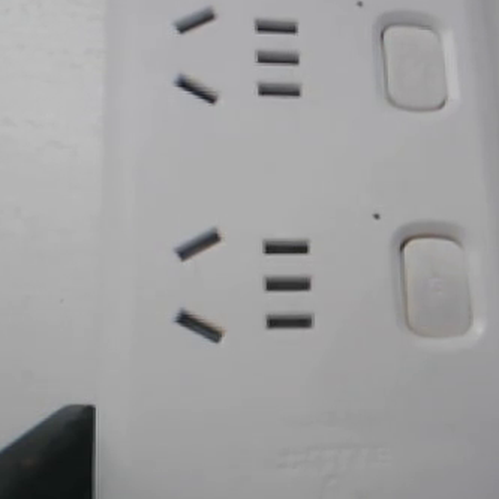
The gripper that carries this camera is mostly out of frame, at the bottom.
* **planar TCP move to the power strip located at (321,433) (millimeters; count right and down as positive):** -2, -11
* **the power strip observed depth (millimeters):** 114
